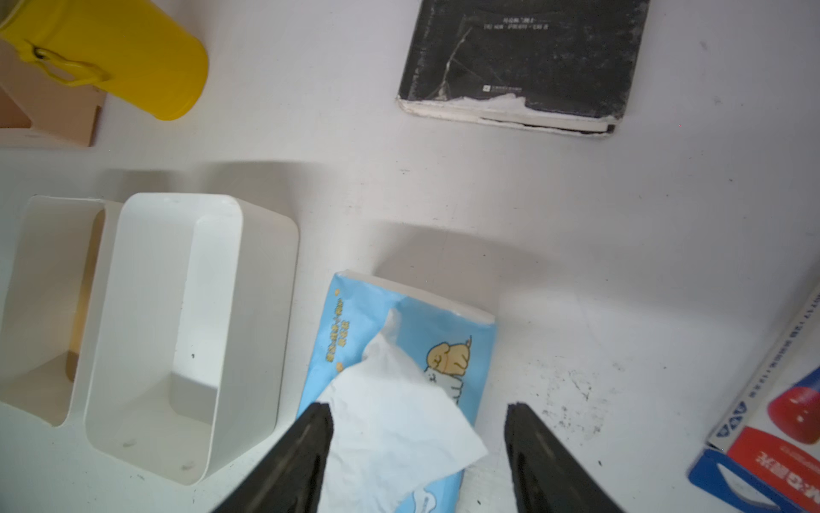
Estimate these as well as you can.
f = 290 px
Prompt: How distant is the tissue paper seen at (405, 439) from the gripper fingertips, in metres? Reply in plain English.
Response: Measured from the fingertips, the tissue paper seen at (405, 439) is 0.061 metres away.

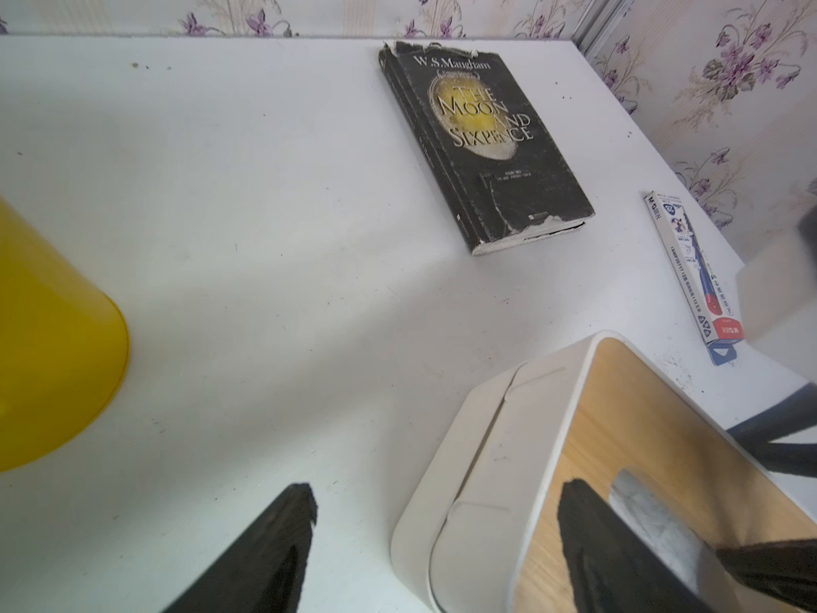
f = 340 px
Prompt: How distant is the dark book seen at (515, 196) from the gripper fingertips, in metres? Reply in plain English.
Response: Measured from the fingertips, the dark book seen at (515, 196) is 0.271 metres away.

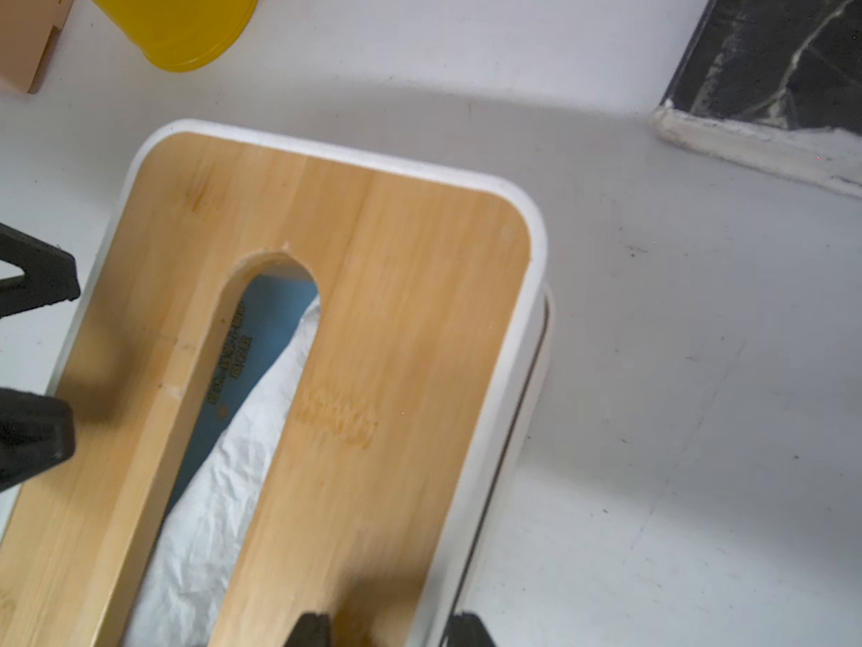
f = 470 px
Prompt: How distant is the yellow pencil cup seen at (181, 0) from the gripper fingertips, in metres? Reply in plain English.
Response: Measured from the fingertips, the yellow pencil cup seen at (181, 0) is 0.295 metres away.

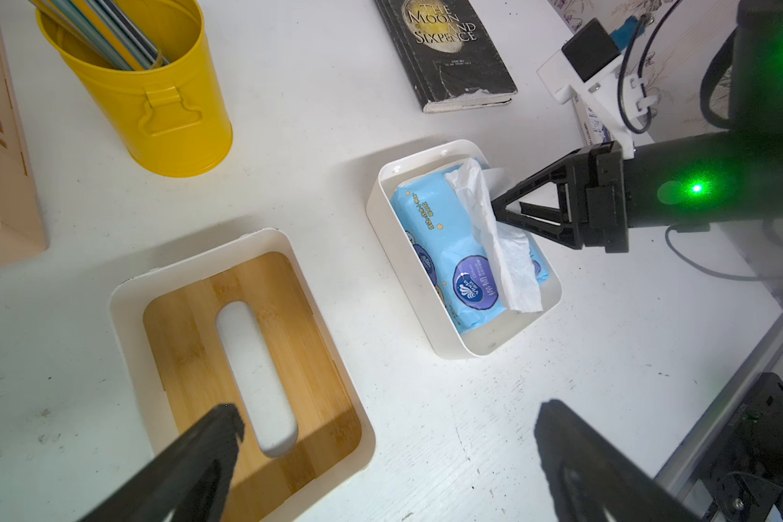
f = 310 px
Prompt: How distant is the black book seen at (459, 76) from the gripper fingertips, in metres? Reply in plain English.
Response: Measured from the fingertips, the black book seen at (459, 76) is 0.427 metres away.

